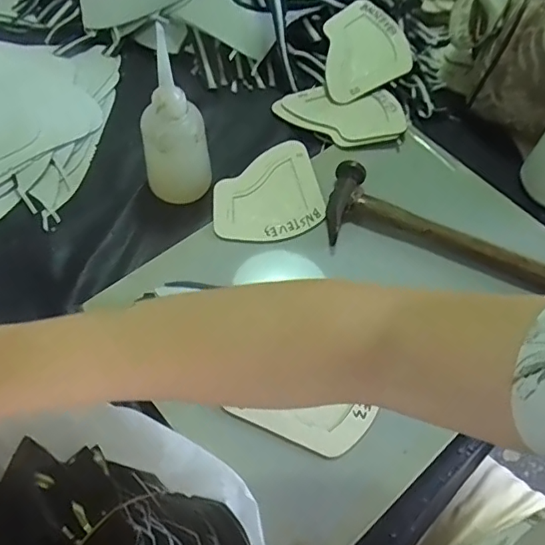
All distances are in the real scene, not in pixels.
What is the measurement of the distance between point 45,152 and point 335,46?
0.36m

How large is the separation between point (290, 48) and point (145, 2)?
0.18m

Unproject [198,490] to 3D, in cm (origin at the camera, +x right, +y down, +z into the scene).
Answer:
(-4.6, 13.5, 31.8)

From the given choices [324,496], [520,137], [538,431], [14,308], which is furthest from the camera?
[520,137]

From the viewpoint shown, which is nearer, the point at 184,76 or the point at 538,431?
the point at 538,431

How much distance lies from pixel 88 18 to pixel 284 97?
26.8 centimetres

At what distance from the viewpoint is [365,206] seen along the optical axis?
0.51 metres

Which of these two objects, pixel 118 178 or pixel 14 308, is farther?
pixel 118 178

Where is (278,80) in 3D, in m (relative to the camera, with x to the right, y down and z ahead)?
(0.007, -0.237, 0.636)

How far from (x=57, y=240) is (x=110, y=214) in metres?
0.06

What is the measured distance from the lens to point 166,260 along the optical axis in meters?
0.47

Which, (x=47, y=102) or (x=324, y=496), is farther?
(x=47, y=102)

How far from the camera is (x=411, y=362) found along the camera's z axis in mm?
256

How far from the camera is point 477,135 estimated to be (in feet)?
2.13

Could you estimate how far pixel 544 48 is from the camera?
0.55m

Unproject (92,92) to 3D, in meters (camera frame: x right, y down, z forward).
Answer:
(-0.206, -0.207, 0.591)

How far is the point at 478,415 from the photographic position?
0.830ft

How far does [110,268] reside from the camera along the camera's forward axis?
1.630 feet

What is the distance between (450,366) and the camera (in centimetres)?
25.0

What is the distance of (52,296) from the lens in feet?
1.56

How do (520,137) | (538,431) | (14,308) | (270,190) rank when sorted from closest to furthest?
(538,431), (14,308), (270,190), (520,137)

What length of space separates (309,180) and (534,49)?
28.5 cm

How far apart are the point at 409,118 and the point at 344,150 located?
109 millimetres
